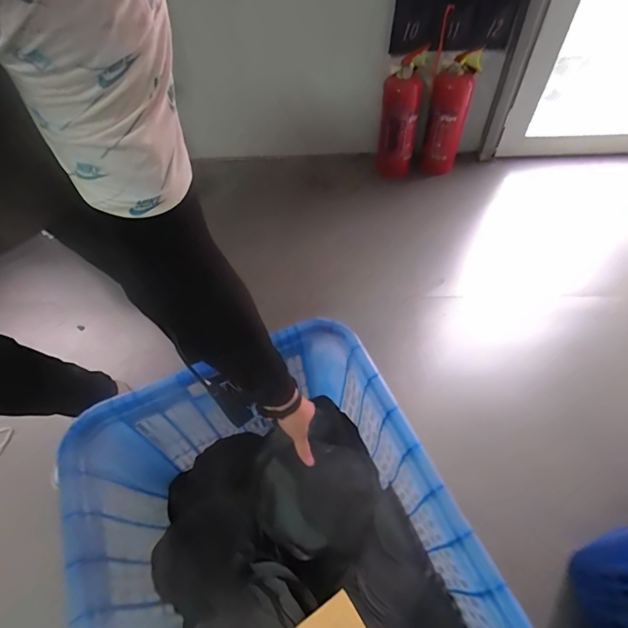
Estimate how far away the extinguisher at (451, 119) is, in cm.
134.8
